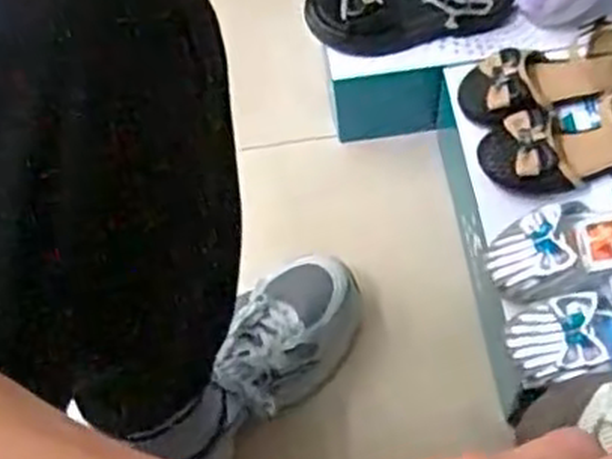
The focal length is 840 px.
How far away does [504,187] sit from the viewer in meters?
0.74

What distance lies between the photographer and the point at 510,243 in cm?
70.3

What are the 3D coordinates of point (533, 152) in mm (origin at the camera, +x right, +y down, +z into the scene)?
(196, -66, 719)

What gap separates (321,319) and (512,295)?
0.595 feet

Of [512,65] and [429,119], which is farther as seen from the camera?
[429,119]

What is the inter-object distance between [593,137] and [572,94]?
0.06m

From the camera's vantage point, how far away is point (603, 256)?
2.284 ft

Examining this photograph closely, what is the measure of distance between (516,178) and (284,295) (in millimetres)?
236

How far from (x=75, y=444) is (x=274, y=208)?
0.69m

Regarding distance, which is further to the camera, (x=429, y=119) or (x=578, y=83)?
(x=429, y=119)

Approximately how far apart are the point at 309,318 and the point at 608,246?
27.2 centimetres

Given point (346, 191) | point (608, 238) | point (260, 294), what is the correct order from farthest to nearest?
point (346, 191) > point (260, 294) > point (608, 238)

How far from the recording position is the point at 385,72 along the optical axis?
2.784 feet

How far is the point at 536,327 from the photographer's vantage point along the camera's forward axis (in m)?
0.67

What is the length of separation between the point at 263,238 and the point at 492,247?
298 millimetres

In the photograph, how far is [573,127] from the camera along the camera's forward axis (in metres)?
0.79

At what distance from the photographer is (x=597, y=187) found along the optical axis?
74.7cm

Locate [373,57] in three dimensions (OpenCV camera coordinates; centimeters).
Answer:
(6.8, -17.2, 85.2)

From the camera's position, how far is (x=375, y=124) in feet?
3.03

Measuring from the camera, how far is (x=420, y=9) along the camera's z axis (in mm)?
848

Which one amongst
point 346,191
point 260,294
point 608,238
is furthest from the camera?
point 346,191

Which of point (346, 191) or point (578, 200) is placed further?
point (346, 191)

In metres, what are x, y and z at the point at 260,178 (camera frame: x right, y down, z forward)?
(-0.050, -0.057, 0.952)
